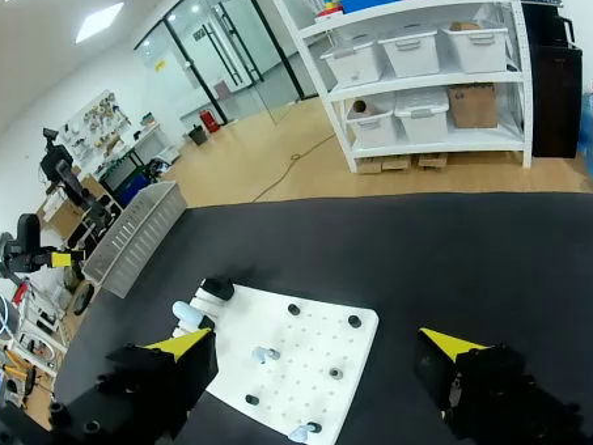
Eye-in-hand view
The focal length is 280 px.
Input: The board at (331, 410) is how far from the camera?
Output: approximately 22.0 cm
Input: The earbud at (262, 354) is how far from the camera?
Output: approximately 27.3 cm
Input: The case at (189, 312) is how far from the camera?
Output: approximately 33.2 cm
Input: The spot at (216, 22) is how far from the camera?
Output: approximately 298.8 cm
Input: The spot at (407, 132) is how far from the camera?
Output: approximately 143.5 cm
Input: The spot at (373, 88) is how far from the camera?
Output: approximately 130.6 cm
